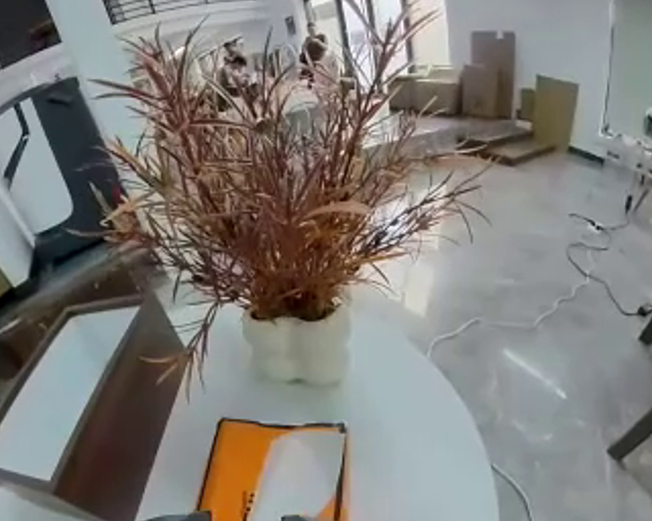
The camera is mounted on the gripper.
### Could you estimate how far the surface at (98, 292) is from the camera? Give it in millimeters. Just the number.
1435

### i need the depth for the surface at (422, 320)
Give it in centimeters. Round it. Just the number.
134

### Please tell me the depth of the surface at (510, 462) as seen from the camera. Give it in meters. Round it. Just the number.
0.79

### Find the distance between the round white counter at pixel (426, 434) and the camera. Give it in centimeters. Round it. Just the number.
23

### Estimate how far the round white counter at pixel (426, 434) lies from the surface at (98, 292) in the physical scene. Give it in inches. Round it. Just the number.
71

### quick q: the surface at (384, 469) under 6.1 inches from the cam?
no

